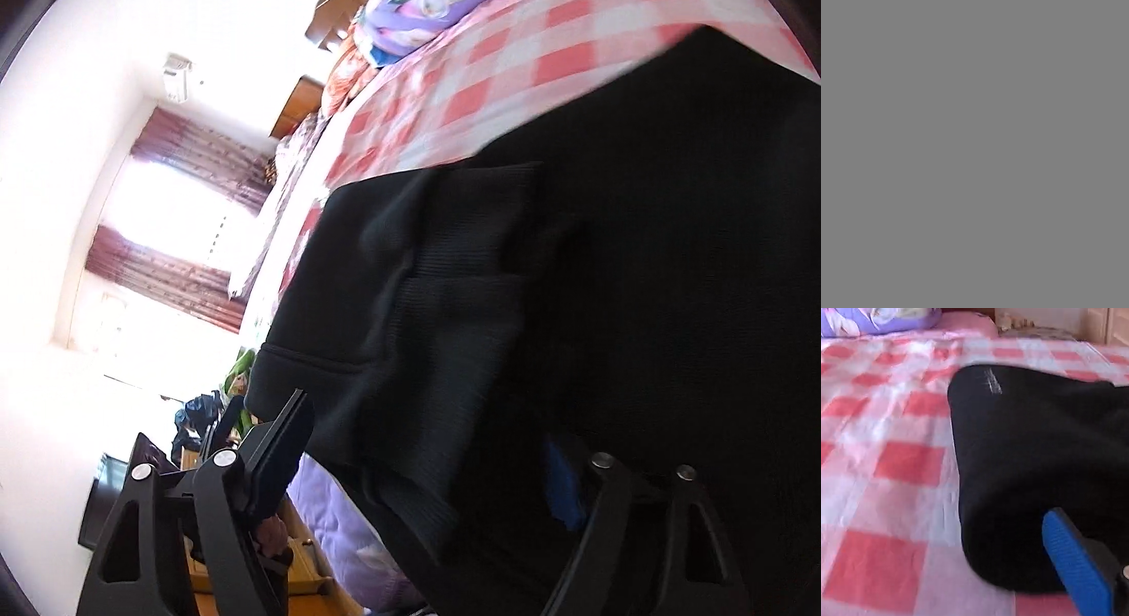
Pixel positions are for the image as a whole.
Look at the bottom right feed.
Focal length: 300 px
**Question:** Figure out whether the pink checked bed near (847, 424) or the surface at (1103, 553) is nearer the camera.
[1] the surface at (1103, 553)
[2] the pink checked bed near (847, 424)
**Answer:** [1]

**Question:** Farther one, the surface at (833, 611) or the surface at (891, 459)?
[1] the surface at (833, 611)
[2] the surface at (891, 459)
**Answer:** [2]

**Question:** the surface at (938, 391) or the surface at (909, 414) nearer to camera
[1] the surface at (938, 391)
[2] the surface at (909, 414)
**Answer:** [2]

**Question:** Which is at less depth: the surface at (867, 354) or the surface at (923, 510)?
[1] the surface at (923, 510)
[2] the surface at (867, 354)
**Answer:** [1]

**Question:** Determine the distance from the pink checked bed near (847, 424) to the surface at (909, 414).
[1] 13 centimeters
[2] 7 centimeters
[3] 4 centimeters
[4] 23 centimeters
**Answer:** [2]

